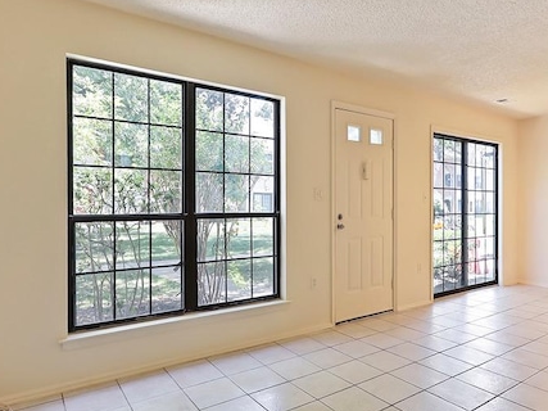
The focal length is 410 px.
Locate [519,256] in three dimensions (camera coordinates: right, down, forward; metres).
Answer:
(3.80, 0.79, 5.97)

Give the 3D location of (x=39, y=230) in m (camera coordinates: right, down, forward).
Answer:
(-1.46, 0.16, 2.71)

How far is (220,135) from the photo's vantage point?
3457 millimetres

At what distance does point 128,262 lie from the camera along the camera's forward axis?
307 centimetres

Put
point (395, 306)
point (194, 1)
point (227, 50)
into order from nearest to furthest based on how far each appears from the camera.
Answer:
1. point (194, 1)
2. point (227, 50)
3. point (395, 306)

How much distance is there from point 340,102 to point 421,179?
5.02 ft

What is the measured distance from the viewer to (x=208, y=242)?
3.41 m

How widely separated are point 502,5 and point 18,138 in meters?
3.20

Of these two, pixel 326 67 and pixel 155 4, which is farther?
pixel 326 67

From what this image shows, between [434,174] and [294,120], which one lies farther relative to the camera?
[434,174]

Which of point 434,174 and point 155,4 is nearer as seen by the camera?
point 155,4

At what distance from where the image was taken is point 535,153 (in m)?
5.72

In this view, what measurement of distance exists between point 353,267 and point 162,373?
2106 mm

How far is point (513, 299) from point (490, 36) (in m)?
3.43

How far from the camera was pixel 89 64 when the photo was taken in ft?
9.66

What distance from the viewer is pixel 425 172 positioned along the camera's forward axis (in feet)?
15.9

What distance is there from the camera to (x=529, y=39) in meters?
3.05

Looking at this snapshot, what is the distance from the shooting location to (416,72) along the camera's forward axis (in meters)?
3.98

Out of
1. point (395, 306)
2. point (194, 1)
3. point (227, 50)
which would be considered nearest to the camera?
point (194, 1)

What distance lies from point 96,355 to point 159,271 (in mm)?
681

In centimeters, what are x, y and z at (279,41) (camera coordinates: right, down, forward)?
(5, -135, 336)

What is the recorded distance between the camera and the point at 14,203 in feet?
8.67

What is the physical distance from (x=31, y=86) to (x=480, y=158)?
5.44m
